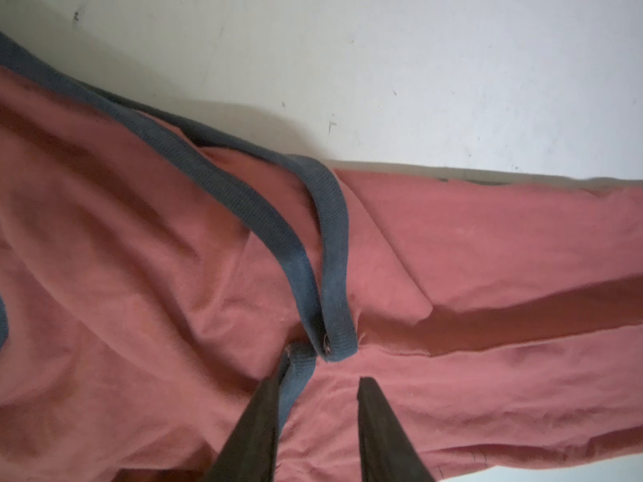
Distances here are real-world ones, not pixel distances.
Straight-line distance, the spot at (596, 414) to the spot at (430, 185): 27 cm.
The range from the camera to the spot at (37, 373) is 15 cm.
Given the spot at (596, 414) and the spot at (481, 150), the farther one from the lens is the spot at (596, 414).
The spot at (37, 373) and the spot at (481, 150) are 29 cm apart.
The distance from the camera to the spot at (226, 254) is 16 cm.
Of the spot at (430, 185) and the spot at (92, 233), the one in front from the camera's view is the spot at (92, 233).
